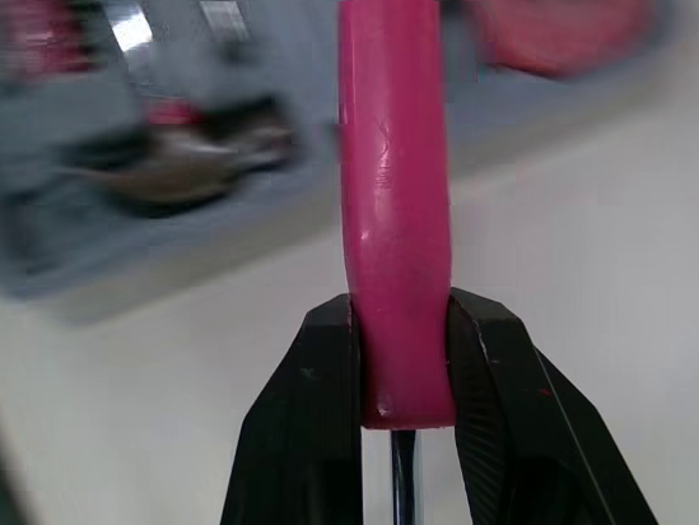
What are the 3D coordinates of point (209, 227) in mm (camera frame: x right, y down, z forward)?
(-45, -11, 161)

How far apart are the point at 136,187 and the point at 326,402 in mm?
122

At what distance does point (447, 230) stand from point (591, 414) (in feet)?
0.14

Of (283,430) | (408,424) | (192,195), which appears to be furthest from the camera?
(192,195)

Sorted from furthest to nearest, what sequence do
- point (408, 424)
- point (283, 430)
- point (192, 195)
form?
point (192, 195)
point (408, 424)
point (283, 430)

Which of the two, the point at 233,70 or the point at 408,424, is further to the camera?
the point at 233,70

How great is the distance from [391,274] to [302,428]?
35 millimetres

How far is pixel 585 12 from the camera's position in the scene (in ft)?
0.53

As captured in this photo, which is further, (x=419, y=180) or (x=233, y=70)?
(x=233, y=70)

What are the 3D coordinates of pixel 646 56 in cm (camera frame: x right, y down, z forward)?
(10.2, -7.1, 16.9)

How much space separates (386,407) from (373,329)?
0.01 m

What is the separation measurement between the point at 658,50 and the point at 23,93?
0.695 feet

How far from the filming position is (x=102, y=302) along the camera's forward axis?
17.1 cm

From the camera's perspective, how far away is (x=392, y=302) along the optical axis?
0.287 feet

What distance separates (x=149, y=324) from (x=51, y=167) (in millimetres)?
61

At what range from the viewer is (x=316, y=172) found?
6.48 inches

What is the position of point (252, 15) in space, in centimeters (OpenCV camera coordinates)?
(-3.2, -8.0, 16.3)

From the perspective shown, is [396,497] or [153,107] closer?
[396,497]

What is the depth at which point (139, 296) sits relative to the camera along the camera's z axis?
172 millimetres

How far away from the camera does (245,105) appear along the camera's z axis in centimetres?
16.4

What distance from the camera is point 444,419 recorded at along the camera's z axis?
0.273 ft

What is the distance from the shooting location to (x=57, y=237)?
0.16 m

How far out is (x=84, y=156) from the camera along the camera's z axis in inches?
6.38
